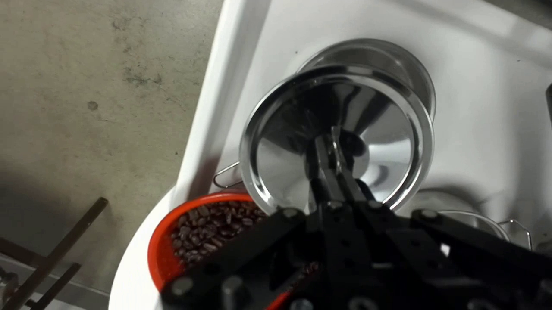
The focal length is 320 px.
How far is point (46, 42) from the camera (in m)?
1.033
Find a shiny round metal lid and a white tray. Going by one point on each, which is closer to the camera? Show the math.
Shiny round metal lid: at (351, 97), depth ~ 17.5 cm
White tray: at (481, 50), depth ~ 20.7 cm
Comparison: 17.5 < 20.7
Closer to the camera: shiny round metal lid
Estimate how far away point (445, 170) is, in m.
0.250
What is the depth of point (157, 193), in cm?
124.4
